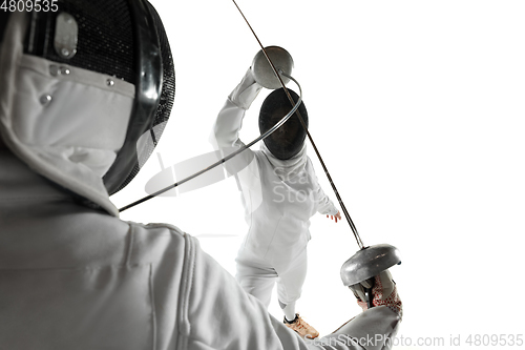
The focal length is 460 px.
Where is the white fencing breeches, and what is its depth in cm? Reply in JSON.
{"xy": [270, 275], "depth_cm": 231.4}
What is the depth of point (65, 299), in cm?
99.6
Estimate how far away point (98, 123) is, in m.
1.04
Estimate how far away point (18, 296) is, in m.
1.00
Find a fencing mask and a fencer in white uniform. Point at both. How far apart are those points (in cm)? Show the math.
Fencing mask: at (287, 130), depth: about 214.9 cm
Fencer in white uniform: at (273, 196), depth: about 226.5 cm
Gap across the image: about 31.8 cm
Depth gap = 226.5 - 214.9 = 11.6 cm
Straight-line distance = sqrt(gap across the image^2 + depth gap^2) = sqrt(31.8^2 + 11.6^2) = 33.8 cm
